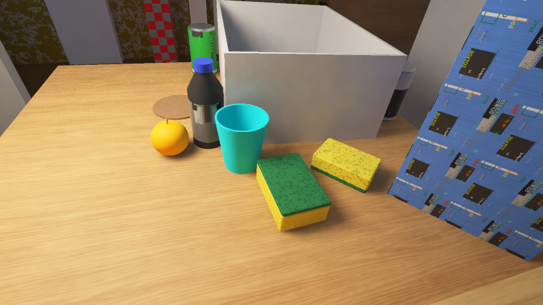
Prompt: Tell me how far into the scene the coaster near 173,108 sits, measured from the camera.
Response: 22.5 inches.

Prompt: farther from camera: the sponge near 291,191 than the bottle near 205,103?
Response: No.

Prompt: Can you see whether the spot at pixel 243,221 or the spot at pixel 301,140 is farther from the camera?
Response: The spot at pixel 301,140.

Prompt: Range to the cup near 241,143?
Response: 15.1 inches.

